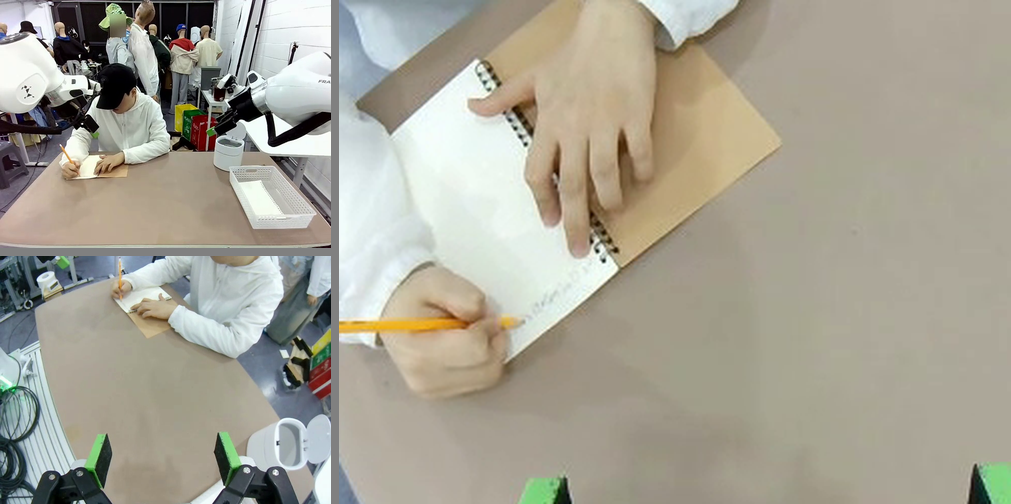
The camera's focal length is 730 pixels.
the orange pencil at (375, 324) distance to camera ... 45.6 cm
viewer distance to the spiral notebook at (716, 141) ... 49.6 cm
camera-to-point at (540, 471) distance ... 48.8 cm
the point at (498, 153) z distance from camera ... 52.7 cm
